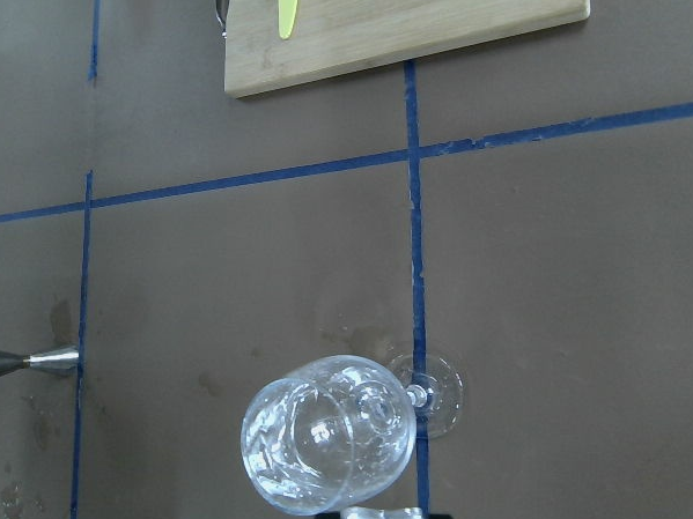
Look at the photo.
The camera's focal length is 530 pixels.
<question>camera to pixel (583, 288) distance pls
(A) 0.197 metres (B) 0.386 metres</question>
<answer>B</answer>
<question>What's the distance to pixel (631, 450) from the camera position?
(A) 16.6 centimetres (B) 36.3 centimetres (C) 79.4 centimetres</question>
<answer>B</answer>
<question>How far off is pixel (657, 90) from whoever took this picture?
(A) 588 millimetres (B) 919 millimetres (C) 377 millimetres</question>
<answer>C</answer>
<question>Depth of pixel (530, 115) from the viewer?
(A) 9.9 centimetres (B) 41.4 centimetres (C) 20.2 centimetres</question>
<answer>B</answer>
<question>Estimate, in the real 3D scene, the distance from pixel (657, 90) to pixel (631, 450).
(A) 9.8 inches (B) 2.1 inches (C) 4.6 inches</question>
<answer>A</answer>
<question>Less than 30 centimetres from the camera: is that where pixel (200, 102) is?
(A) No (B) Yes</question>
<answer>A</answer>
